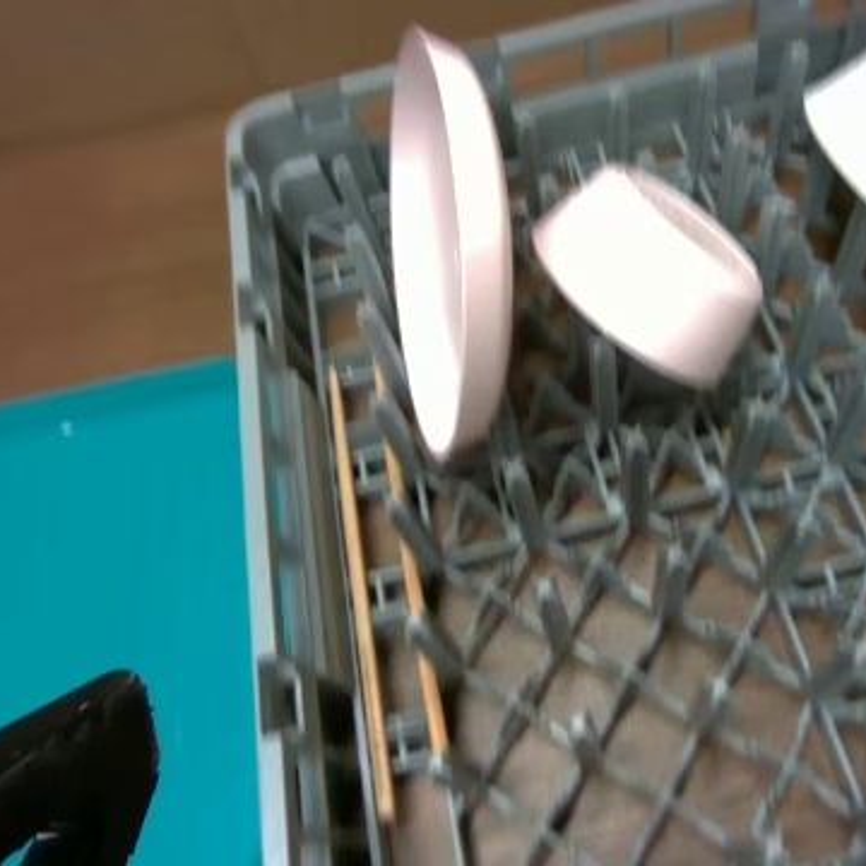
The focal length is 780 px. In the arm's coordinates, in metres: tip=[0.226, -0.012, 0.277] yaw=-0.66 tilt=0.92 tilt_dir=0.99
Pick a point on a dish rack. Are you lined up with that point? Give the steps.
Dish rack: at (580, 749)
Where the gripper would land if lowered vertically: (593, 809)
Offset right in the image ≈ -0.004 m
Offset up in the image ≈ 0.023 m
Image right, in the arm's axes = (cos(yaw), sin(yaw)) = (cos(-0.66), sin(-0.66)) = (0.790, -0.613)
Image up, in the arm's axes = (-sin(yaw), cos(yaw)) = (0.613, 0.790)
Move = offset right * image right + offset up * image up = -0.004 * (0.790, -0.613) + 0.023 * (0.613, 0.790) = (0.011, 0.021) m
Target = tip + move = (0.226, -0.012) + (0.011, 0.021) = (0.237, 0.009) m
Distance to move = sqrt(0.011^2 + 0.021^2) = 0.024 m
Lined up (within 0.02 m)? 0.024 >= 0.02, so no
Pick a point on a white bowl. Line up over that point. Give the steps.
White bowl: at (650, 265)
Where the gripper would land if lowered vertically: (593, 809)
Offset right in the image ≈ 0.035 m
Offset up in the image ≈ 0.206 m
Image right, in the arm's axes = (cos(yaw), sin(yaw)) = (cos(-0.66), sin(-0.66)) = (0.790, -0.613)
Image up, in the arm's axes = (-sin(yaw), cos(yaw)) = (0.613, 0.790)
Move = offset right * image right + offset up * image up = 0.035 * (0.790, -0.613) + 0.206 * (0.613, 0.790) = (0.154, 0.141) m
Target = tip + move = (0.226, -0.012) + (0.154, 0.141) = (0.380, 0.129) m
Distance to move = sqrt(0.154^2 + 0.141^2) = 0.209 m
Lined up before the move (within 0.02 m)? 0.209 >= 0.02, so no
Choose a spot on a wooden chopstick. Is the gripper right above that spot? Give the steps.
Wooden chopstick: at (340, 410)
Where the gripper would land if lowered vertically: (593, 809)
Offset right in the image ≈ -0.135 m
Offset up in the image ≈ 0.203 m
Image right, in the arm's axes = (cos(yaw), sin(yaw)) = (cos(-0.66), sin(-0.66)) = (0.790, -0.613)
Image up, in the arm's axes = (-sin(yaw), cos(yaw)) = (0.613, 0.790)
Move = offset right * image right + offset up * image up = -0.135 * (0.790, -0.613) + 0.203 * (0.613, 0.790) = (0.018, 0.243) m
Target = tip + move = (0.226, -0.012) + (0.018, 0.243) = (0.244, 0.231) m
Distance to move = sqrt(0.018^2 + 0.243^2) = 0.244 m
Lined up (within 0.02 m)? 0.244 >= 0.02, so no
